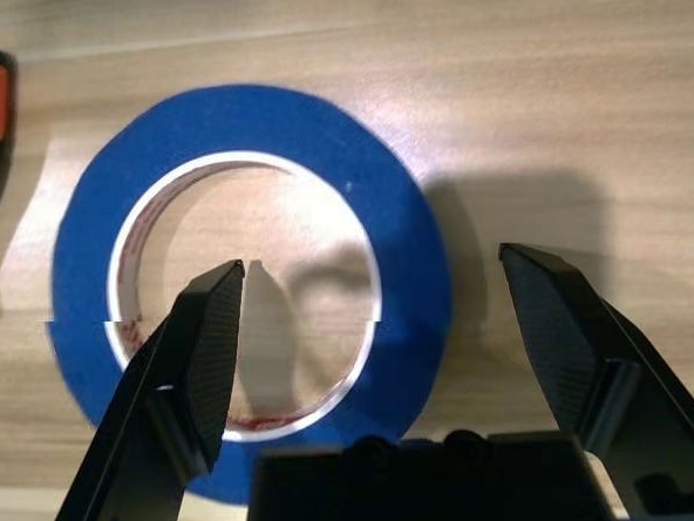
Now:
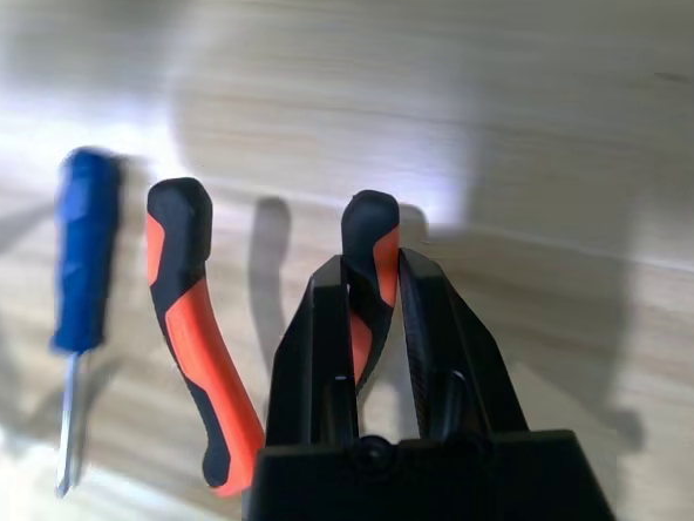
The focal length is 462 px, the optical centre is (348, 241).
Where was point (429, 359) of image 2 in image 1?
on the gripper
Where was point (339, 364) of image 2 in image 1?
on the gripper
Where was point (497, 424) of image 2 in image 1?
on the gripper
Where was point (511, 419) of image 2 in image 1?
on the gripper
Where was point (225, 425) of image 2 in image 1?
out of view
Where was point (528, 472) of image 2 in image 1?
on the gripper
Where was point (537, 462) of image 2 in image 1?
on the gripper
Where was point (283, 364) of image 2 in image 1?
on the gripper
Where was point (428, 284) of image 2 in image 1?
on the gripper
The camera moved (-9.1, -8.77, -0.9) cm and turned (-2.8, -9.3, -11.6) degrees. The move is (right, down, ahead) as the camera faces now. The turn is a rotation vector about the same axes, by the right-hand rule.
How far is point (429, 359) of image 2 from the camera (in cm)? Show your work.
In image 1: it moves with the camera, so can't triangulate
Depth ≈ 9.0 cm
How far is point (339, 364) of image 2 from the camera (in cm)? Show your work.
In image 1: it moves with the camera, so can't triangulate
Depth ≈ 9.0 cm
